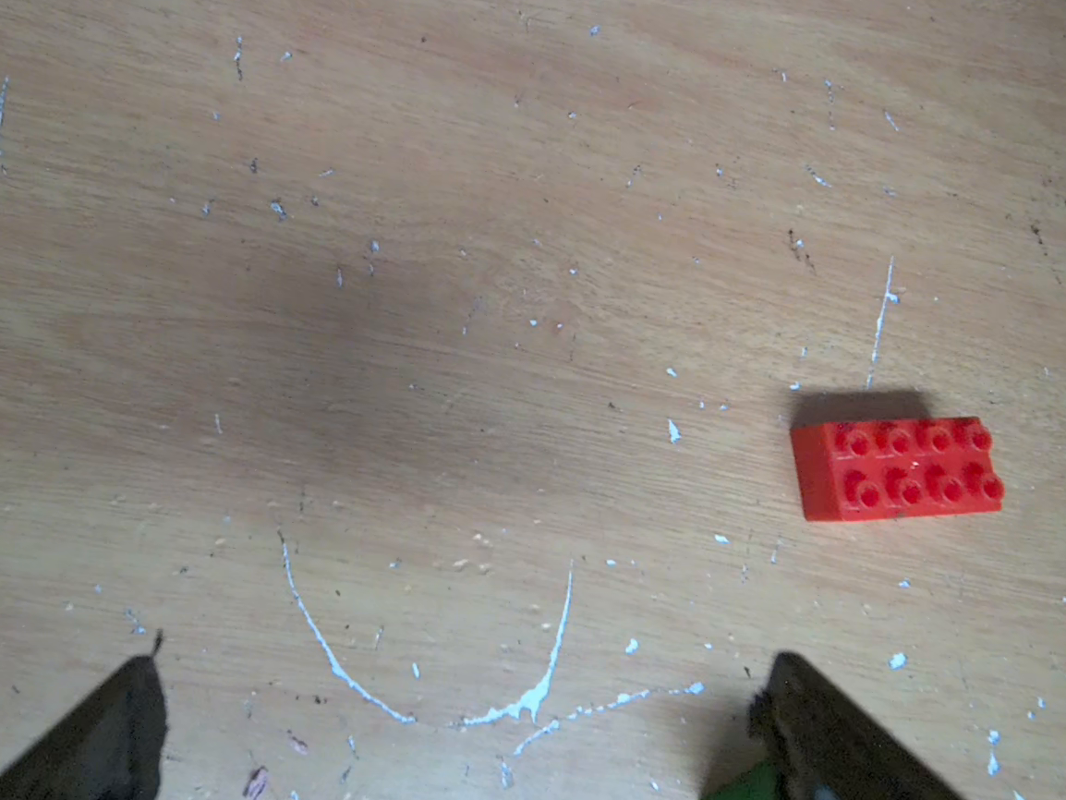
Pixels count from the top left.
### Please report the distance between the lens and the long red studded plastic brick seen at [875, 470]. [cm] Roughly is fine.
Roughly 22 centimetres.

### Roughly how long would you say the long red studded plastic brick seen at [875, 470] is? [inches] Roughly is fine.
3 inches, roughly.

